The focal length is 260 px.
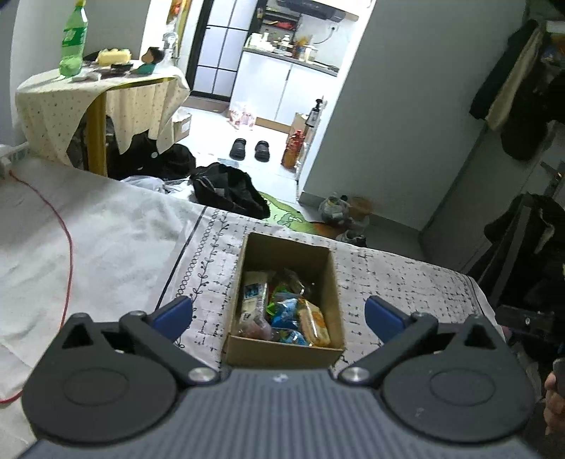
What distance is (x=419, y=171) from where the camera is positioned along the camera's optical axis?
142.5 cm

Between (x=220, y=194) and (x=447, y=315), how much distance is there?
93.8cm

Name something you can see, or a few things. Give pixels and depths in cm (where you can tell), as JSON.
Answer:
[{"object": "open cardboard box", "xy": [283, 350], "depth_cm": 31.1}, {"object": "black bag", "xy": [230, 191], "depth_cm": 118.8}, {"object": "green bottle", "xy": [74, 35]}, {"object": "blue packet", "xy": [286, 309], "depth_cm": 37.9}, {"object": "red cable", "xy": [71, 259]}, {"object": "orange rice-cracker pack", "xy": [314, 323], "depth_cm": 37.4}]

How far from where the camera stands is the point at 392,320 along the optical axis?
10.4 centimetres

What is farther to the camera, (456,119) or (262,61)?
(262,61)

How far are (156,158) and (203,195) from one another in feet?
1.543

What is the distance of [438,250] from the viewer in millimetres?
1469

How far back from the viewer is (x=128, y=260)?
0.440 metres

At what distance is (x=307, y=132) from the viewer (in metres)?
1.758

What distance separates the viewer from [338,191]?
1.576 m

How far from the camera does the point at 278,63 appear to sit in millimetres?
2094

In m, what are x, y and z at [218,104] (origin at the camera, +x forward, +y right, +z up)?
(2.683, -0.694, 1.493)

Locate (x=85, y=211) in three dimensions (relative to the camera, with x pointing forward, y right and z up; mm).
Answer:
(481, -445, 55)

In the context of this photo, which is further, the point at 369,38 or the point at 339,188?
the point at 339,188

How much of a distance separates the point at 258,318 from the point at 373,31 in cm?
137.1

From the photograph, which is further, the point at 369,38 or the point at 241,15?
the point at 241,15

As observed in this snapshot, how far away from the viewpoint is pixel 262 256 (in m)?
0.472

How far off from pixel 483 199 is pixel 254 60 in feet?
7.279
